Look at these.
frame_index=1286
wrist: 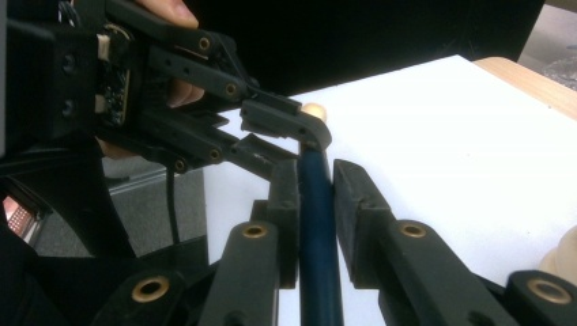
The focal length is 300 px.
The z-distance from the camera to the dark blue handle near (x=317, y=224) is 8.3 centimeters.
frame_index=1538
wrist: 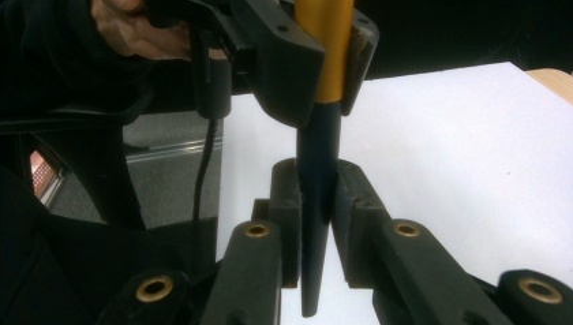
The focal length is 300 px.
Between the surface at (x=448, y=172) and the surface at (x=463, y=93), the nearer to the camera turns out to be the surface at (x=448, y=172).
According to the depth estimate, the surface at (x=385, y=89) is 47.6 centimeters from the camera.
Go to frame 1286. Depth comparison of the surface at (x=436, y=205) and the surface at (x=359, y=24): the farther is the surface at (x=359, y=24).
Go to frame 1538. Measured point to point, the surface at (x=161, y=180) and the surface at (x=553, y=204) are 126.5 centimeters apart.
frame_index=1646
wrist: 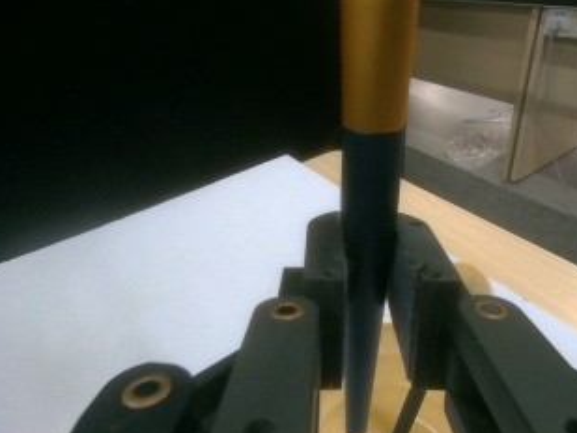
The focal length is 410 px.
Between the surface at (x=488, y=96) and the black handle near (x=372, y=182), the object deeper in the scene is the surface at (x=488, y=96).
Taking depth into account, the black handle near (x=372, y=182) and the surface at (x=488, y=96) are 178.6 centimeters apart.
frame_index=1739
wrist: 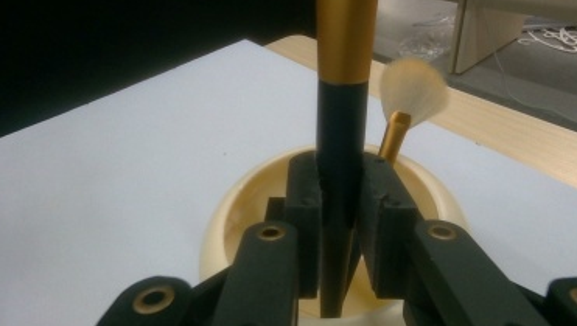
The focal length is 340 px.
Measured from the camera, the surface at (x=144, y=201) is 29.5 centimeters away.
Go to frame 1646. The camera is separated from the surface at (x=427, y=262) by 6.9 centimeters.
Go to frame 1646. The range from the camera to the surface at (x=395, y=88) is 6.5 centimeters.
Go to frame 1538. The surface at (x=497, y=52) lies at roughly 106.5 centimeters from the camera.
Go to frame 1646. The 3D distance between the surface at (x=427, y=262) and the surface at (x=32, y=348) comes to 40.1 centimeters.
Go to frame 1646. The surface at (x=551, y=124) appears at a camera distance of 157.2 centimeters.
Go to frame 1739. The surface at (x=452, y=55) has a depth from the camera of 154.7 centimeters.
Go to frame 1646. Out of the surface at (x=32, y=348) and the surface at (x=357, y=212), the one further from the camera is the surface at (x=32, y=348).
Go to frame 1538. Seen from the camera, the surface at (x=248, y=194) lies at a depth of 34.2 centimeters.
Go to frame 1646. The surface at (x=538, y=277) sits 37.1 centimeters from the camera.
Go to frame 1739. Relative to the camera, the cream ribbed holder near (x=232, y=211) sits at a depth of 13.6 centimeters.
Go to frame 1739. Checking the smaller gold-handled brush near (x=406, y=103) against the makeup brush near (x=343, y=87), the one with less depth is the makeup brush.
